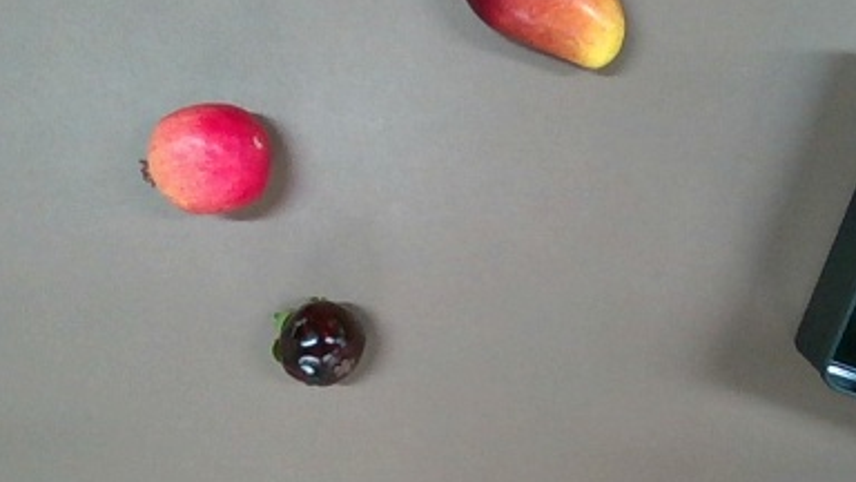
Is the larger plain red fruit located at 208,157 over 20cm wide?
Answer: No.
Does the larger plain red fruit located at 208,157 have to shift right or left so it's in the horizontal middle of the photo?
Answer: right
